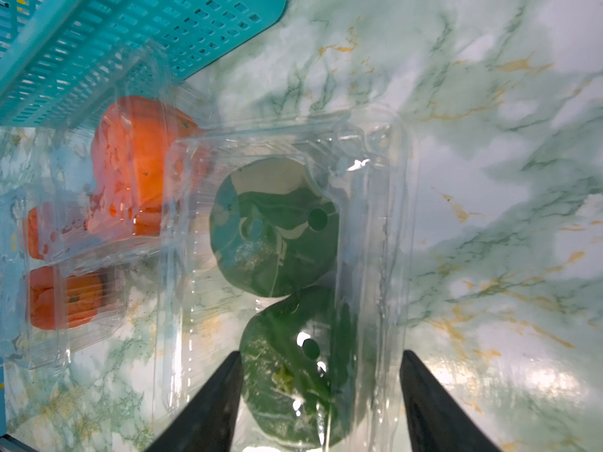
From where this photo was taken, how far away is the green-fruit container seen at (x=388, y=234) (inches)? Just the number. 6.0
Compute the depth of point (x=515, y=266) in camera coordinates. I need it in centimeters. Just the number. 12.2
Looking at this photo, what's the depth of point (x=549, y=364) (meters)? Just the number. 0.116
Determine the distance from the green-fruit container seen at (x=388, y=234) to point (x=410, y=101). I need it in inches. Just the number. 3.0
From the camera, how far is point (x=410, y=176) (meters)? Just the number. 0.147
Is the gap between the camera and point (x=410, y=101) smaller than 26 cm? yes
